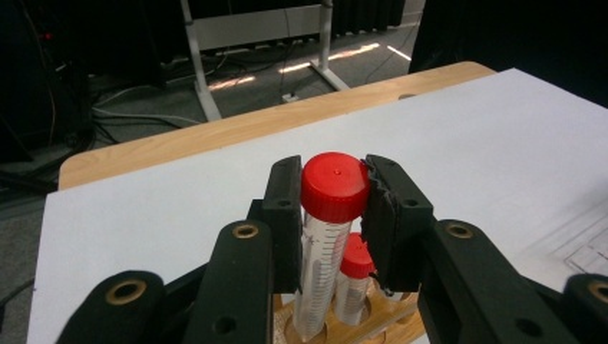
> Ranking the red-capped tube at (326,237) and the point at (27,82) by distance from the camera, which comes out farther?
point at (27,82)
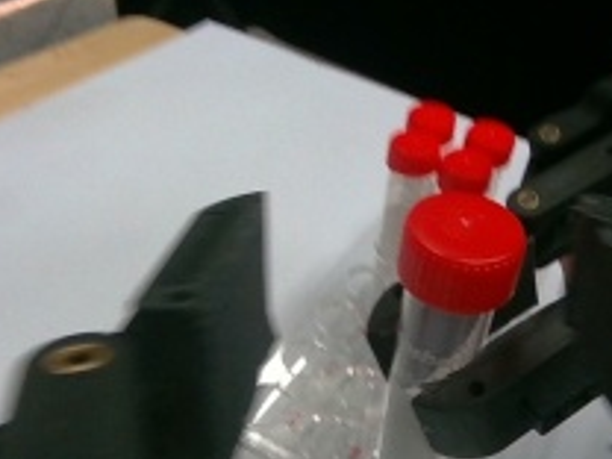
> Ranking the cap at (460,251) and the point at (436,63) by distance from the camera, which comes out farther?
point at (436,63)
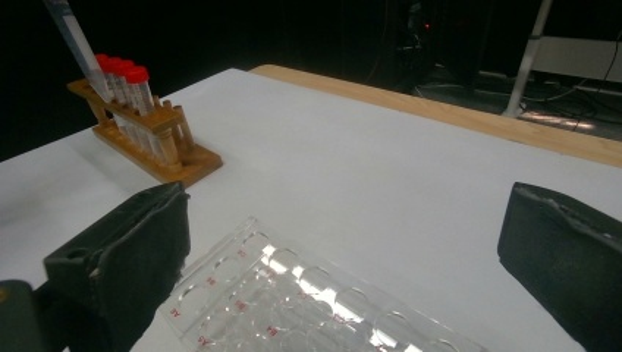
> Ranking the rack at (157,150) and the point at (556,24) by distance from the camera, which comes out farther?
point at (556,24)
